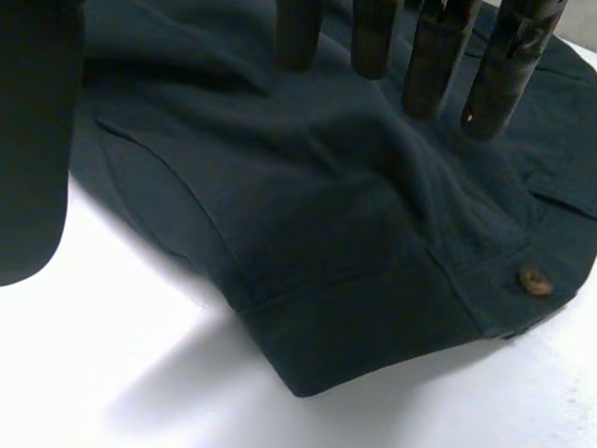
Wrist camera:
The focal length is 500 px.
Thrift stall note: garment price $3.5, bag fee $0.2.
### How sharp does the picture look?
It looks rather soft and slightly blurry, with little fine detail in the dark areas.

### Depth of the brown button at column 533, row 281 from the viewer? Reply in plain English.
Measured from the camera, the brown button at column 533, row 281 is 246 millimetres away.

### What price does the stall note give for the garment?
The note gives the garment's price as $3.5.

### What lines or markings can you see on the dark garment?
It has stitched seams running along it, including a long curved one.

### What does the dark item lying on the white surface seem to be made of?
Woven fabric

